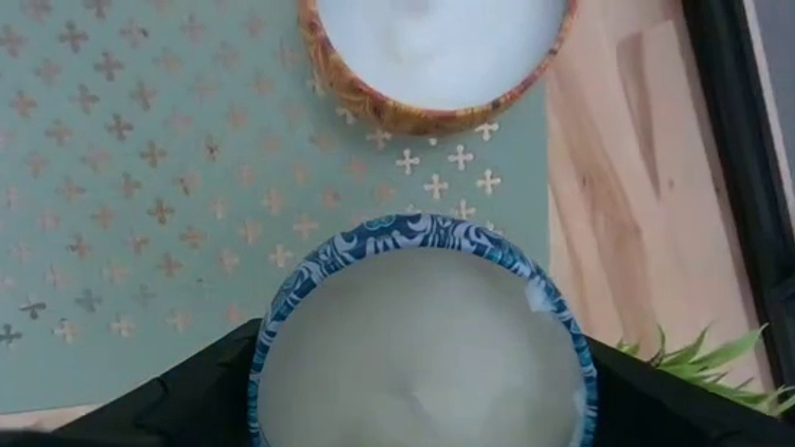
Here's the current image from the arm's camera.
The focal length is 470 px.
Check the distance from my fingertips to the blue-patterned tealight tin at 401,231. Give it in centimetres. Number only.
4.2
